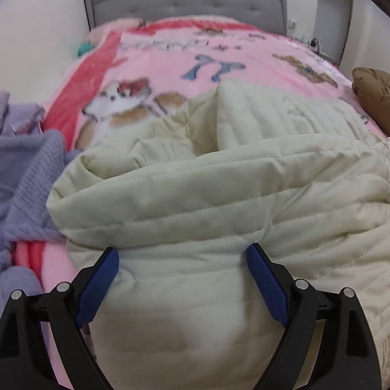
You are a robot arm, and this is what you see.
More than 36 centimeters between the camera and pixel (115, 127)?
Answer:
no
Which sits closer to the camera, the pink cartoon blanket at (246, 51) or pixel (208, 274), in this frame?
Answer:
Pixel (208, 274).
